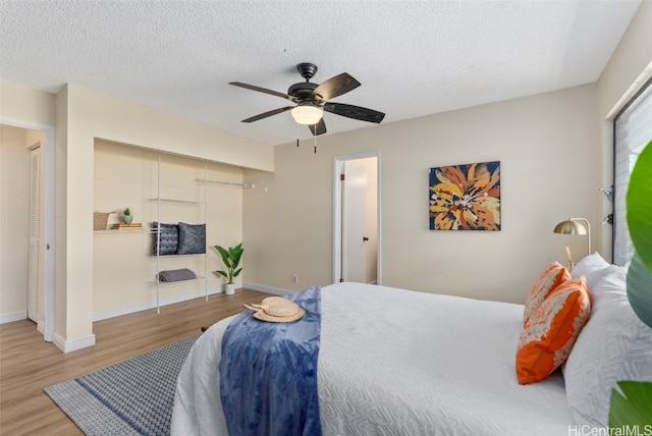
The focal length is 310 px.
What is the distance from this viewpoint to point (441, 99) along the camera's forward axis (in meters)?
3.22

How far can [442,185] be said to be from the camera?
3541 millimetres

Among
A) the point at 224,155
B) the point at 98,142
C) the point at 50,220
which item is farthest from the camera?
the point at 224,155

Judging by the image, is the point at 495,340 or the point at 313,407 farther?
the point at 495,340

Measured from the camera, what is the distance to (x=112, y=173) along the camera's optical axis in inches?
154

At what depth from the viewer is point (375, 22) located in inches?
78.2

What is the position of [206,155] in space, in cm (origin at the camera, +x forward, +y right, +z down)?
(419, -163, -85)

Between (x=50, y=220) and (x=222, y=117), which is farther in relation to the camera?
(x=222, y=117)

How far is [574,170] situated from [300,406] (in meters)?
3.19

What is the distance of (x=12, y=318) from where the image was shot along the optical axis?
12.2 ft

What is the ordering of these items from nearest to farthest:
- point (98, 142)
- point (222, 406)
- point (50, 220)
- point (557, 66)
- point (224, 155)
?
point (222, 406) < point (557, 66) < point (50, 220) < point (98, 142) < point (224, 155)

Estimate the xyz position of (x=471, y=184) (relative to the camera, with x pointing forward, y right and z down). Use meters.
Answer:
(3.37, 1.59, -0.36)

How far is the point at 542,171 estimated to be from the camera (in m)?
3.04

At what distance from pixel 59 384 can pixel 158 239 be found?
2.10m

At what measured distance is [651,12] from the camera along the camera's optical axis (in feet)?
5.52

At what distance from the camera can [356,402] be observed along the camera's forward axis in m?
1.16

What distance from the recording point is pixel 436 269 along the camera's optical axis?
3.60m

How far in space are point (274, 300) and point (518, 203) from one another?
8.69 ft

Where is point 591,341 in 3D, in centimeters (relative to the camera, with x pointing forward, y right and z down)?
(100, 86, 40)

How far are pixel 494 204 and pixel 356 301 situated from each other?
197cm

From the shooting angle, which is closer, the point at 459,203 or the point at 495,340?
the point at 495,340

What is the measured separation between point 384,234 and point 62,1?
138 inches

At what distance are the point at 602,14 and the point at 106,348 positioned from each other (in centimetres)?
468
